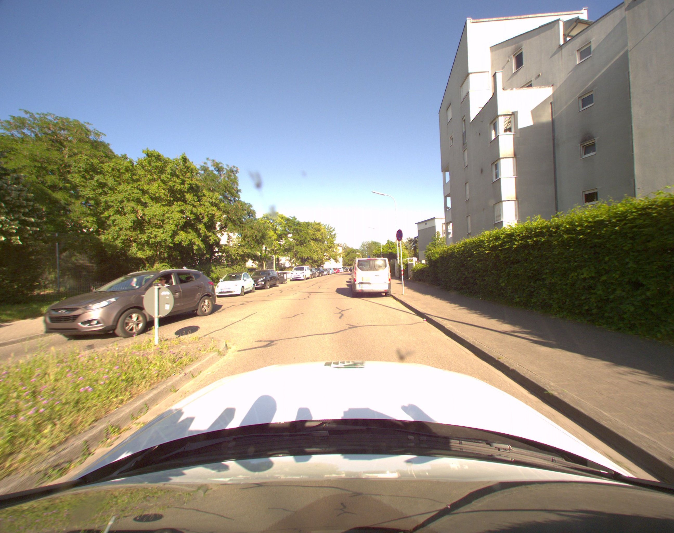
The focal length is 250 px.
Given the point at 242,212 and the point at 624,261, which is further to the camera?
the point at 242,212

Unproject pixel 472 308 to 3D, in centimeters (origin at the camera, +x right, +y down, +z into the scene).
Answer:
(402, 130, 775)

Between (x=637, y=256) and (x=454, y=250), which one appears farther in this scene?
(x=454, y=250)

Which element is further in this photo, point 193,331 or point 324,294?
point 324,294

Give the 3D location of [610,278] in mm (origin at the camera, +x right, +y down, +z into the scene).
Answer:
(5268, 266, 4937)

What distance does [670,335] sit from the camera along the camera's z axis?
4.02 meters

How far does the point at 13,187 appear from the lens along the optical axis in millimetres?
9459

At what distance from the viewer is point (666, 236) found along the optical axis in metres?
4.04

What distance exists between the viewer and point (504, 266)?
7962 millimetres

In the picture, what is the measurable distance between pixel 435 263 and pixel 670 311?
36.7 ft

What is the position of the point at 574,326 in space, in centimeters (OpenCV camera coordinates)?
(475, 123, 515)

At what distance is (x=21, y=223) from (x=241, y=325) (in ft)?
33.0

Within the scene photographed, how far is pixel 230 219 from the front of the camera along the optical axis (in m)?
26.5

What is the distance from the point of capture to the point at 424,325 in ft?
20.9

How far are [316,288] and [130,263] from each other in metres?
17.3

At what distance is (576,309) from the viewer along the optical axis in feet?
18.5

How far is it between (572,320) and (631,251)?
1.74 m

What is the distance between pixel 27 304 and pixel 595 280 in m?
19.4

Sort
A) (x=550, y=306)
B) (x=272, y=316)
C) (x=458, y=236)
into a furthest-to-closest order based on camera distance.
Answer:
1. (x=458, y=236)
2. (x=272, y=316)
3. (x=550, y=306)

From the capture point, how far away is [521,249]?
24.1ft

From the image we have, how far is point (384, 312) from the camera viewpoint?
8.37 metres

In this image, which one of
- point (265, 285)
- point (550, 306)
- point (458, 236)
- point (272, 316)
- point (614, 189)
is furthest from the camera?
point (458, 236)

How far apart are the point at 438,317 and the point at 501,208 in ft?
43.2
